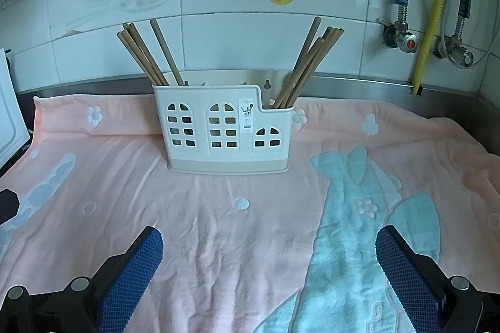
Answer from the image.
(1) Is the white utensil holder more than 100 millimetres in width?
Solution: yep
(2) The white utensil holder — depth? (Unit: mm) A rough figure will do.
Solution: Approximately 357 millimetres.
